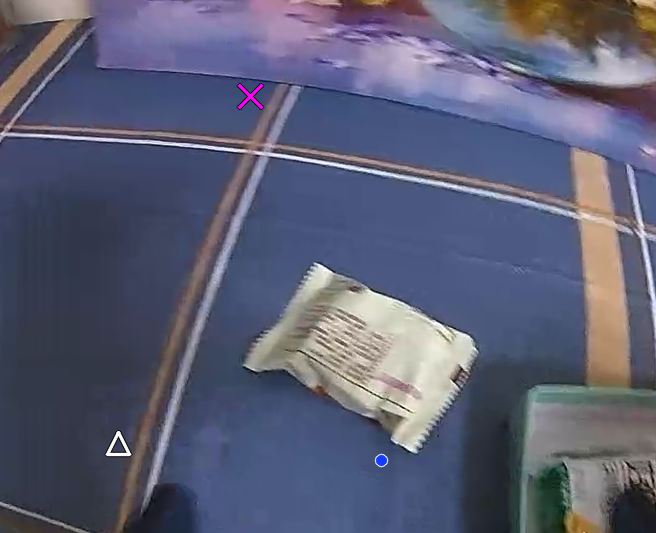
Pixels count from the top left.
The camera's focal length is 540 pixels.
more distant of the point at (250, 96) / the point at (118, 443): the point at (250, 96)
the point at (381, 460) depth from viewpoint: 0.215m
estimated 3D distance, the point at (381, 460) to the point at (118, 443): 0.115m
